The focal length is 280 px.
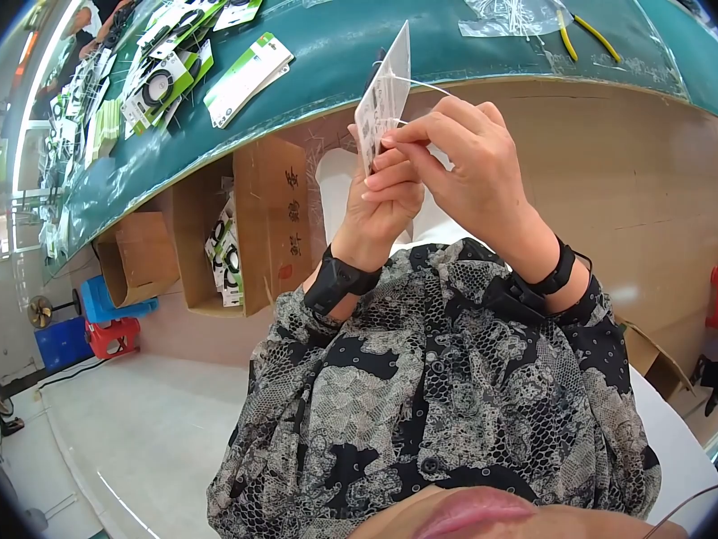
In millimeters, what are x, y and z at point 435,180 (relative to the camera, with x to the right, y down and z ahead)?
(56, -65, 190)

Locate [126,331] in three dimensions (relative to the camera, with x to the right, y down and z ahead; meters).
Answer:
(-2.134, 0.580, 1.804)

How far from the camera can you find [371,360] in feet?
0.797

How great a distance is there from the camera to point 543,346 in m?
0.207

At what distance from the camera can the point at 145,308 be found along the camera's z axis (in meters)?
1.495

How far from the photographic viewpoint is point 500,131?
0.160 m

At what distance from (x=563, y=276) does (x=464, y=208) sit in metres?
0.127

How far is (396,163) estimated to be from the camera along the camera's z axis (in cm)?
21.5

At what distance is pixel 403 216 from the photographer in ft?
0.840

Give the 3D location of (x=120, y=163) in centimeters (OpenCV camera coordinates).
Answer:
(-70.5, -30.4, 53.3)

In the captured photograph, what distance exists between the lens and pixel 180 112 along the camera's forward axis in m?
0.435

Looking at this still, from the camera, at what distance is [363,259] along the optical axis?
11.65 inches

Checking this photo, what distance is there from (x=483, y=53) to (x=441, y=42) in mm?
62

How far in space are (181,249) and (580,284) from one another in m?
1.085

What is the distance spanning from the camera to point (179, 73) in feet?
1.177

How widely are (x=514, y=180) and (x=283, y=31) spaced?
463 millimetres

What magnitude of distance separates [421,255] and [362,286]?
0.136 m

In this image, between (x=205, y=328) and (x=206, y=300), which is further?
(x=205, y=328)

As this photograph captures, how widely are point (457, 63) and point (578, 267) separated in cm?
30.5
